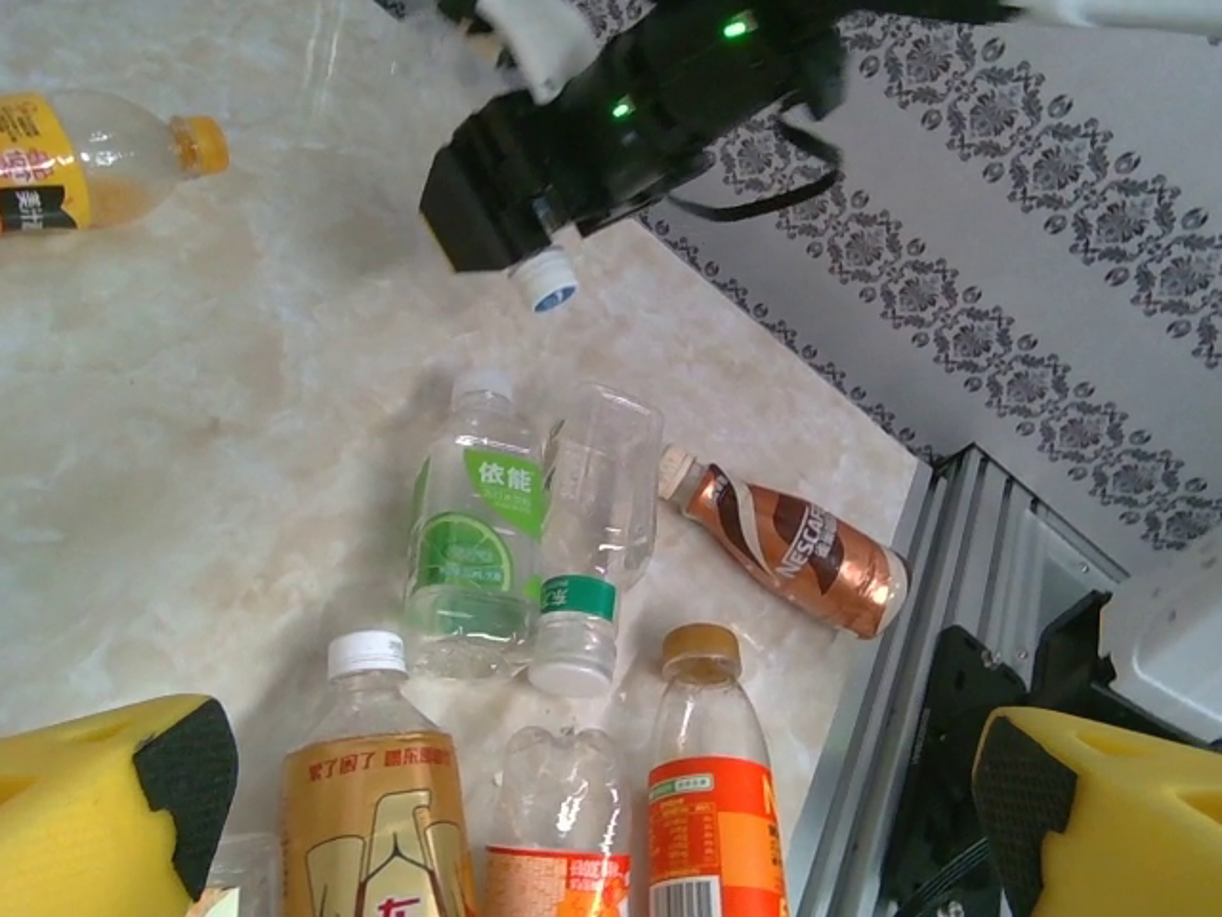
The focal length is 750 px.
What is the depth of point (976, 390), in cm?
64.1
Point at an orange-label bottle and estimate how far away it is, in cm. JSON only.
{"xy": [711, 805], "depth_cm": 31.7}
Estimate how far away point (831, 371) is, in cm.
69.8
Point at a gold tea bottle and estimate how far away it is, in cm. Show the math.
Pixel: (373, 805)
Endpoints: (283, 773), (457, 773)
Span in pixels = 457 - 283 = 174 px
Physical span ≈ 6.1 cm
Distance = focal length * physical span / span in pixels = 750 * 6.1 / 174 = 26.3 cm
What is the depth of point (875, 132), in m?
0.567
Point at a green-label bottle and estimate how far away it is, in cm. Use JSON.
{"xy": [474, 545], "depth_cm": 33.0}
